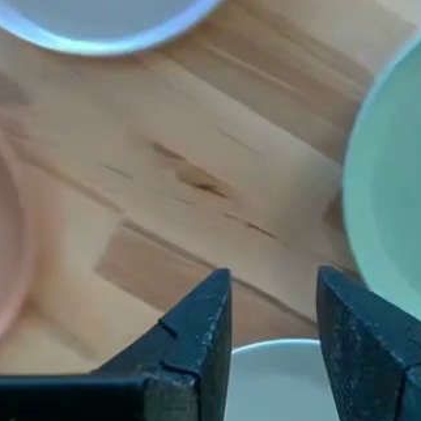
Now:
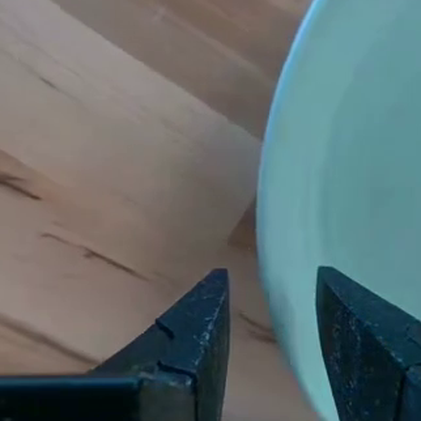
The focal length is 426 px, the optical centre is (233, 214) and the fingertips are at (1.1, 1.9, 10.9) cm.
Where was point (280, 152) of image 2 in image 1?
[351, 172]
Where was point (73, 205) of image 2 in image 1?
[242, 200]
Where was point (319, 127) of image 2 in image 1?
[372, 156]
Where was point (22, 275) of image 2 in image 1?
[215, 237]
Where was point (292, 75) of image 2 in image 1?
[358, 132]
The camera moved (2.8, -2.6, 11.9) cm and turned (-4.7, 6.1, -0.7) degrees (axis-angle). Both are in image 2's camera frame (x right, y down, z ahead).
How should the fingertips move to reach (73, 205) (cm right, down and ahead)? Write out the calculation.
Same point in image 1: (242, 200)
Lens distortion: small
Without the rotation = (242, 200) rotated by (4.7, -6.1, 0.7) degrees = (197, 165)
Disparity in x = 197 - 73 = 124 px
Pixels from centre = 197 - 233 = -36 px
Depth = (focal length * move right - pixels from centre * move ahead) / disparity = (426 * 2.8 - (-36) * 11.9) / 124 = (1192.8 - (-428.4)) / 124 = 1621.2 / 124 = 13.1 cm
Right of the camera = (x - centre x) * depth / focal length = (73 - 233) * 13.1 / 426 = -4.9 cm
Down from the camera = (y - centre y) * depth / focal length = (205 - 214) * 13.1 / 426 = -0.3 cm
From the fingertips = (right, down, depth) - fingertips = (-4.9, -0.3, 13.1) - (1.1, 1.9, 10.9) = (-6.0, -2.2, 2.2) cm
Between the fingers? no
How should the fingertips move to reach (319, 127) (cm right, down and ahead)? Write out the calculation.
Same point in image 1: (372, 156)
Lens distortion: small
Without the rotation = (372, 156) rotated by (4.7, -6.1, 0.7) degrees = (326, 124)
Disparity in x = 326 - 319 = 7 px, too small to triangulate
Depth: about 11.8 cm
Right of the camera = (x - centre x) * depth / focal length = (319 - 233) * 11.8 / 426 = 2.4 cm
Down from the camera = (y - centre y) * depth / focal length = (127 - 214) * 11.8 / 426 = -2.4 cm
From the fingertips = (right, down, depth) - fingertips = (2.4, -2.4, 11.8) - (1.1, 1.9, 10.9) = (1.3, -4.3, 0.9) cm
Between the fingers? no
